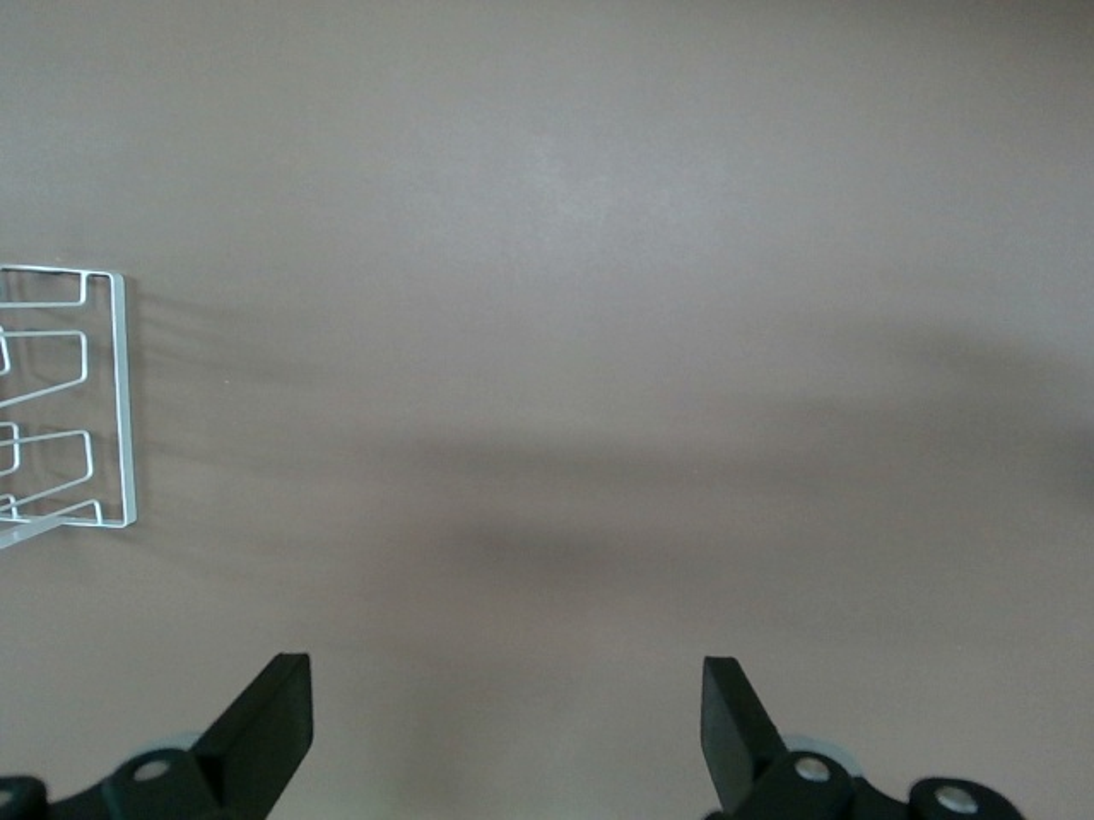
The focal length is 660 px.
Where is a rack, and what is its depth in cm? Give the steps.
Pixel: (77, 404)
Endpoints: (68, 269), (68, 525)
Size in the image = 525 − 269 = 256 px
Physical size ≈ 23.1 cm
Depth = focal length × physical size ÷ size in the image = 660 × 23.1 ÷ 256 = 59.6 cm
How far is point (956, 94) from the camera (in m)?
0.51
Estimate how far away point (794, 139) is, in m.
0.52
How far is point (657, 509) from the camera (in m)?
0.58
